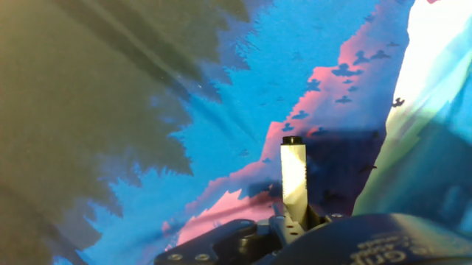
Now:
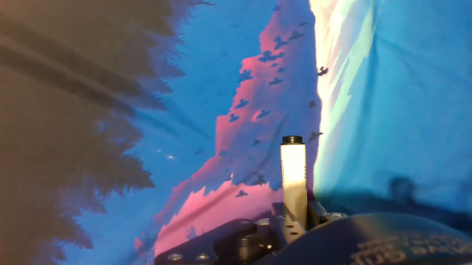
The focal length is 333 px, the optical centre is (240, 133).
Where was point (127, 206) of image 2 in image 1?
[162, 187]
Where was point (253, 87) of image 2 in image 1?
[317, 101]
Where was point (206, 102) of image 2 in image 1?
[264, 104]
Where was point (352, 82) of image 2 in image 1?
[426, 122]
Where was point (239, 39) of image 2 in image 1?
[318, 44]
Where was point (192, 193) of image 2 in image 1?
[227, 192]
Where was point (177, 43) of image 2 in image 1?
[250, 32]
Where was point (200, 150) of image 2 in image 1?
[246, 152]
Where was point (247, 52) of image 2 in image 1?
[322, 60]
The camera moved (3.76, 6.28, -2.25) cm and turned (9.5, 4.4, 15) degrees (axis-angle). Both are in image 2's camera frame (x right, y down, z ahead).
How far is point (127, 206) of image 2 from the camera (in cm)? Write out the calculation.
Same point in image 1: (162, 187)
Lens distortion: small
With the camera's turn undone = (162, 187) rotated by (-9.5, -4.4, -15) degrees = (156, 270)
Shift in y = 270 - 206 = 64 px
Pixels from centre = 270 - 133 = 137 px
Depth = (focal length × move down - pixels from centre × move ahead) / shift = (333 × 6.28 - 137 × (-2.25)) / 64 = (2091.24 - (-308.25)) / 64 = 2399.49 / 64 = 37.5 cm
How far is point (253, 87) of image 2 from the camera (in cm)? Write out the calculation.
Same point in image 1: (317, 101)
Lens distortion: small
With the camera's turn undone = (317, 101) rotated by (-9.5, -4.4, -15) degrees = (287, 141)
Shift in y = 141 - 87 = 54 px
Pixels from centre = 141 - 133 = 8 px
Depth = (focal length × move down - pixels from centre × move ahead) / shift = (333 × 6.28 - 8 × (-2.25)) / 54 = (2091.24 - (-18)) / 54 = 2109.24 / 54 = 39.1 cm
